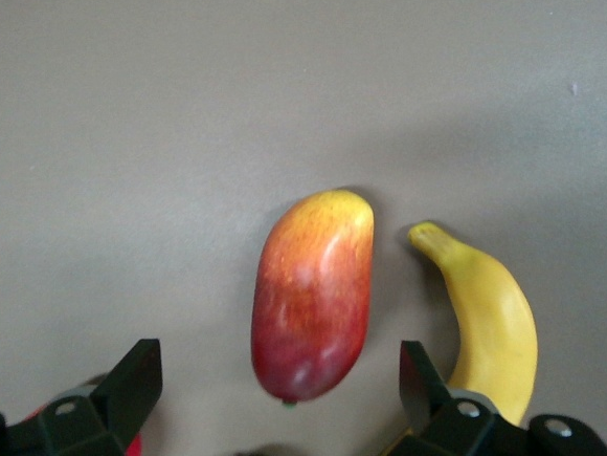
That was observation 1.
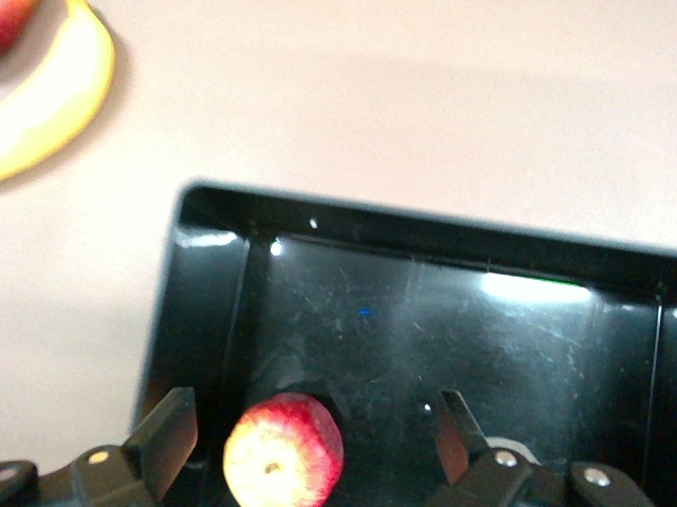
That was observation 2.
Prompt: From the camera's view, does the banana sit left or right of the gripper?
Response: Left

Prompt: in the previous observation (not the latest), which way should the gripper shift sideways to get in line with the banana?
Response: Right

